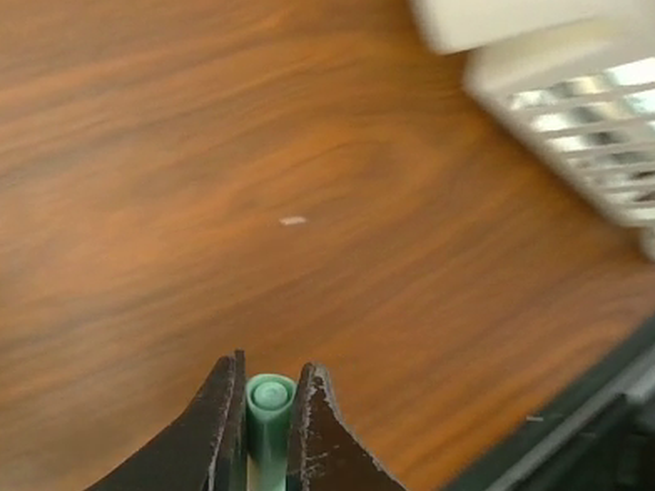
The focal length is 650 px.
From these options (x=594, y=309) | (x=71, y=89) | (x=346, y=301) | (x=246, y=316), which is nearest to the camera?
(x=71, y=89)

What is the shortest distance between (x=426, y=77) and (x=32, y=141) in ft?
0.722

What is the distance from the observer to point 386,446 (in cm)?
32.7

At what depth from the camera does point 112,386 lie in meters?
0.246

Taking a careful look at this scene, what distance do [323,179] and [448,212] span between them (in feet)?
0.293

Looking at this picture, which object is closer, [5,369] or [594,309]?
[5,369]

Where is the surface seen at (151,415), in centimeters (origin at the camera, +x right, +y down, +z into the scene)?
(-7.0, 6.7, 25.4)

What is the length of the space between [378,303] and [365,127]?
91 mm

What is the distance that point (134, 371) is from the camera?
0.825ft

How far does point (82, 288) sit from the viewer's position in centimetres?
24.3

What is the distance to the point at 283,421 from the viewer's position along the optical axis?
0.102 m

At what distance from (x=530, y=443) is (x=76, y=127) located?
0.315 m

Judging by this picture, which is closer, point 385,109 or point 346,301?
point 346,301

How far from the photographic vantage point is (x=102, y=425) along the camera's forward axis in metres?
0.242

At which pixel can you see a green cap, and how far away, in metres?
(269, 398), 0.116 metres

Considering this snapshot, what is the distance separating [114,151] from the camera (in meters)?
0.256

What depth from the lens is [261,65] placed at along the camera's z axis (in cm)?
30.4

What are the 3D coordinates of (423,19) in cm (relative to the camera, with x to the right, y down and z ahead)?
(5.4, -12.7, 37.1)
